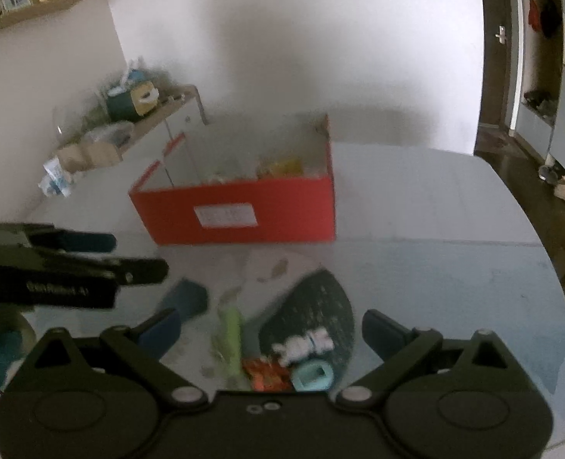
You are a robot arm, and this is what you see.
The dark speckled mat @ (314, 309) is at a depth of 301 millimeters.
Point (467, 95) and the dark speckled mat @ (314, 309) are 1175 millimeters apart.
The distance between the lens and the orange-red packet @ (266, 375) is 236 millimeters.
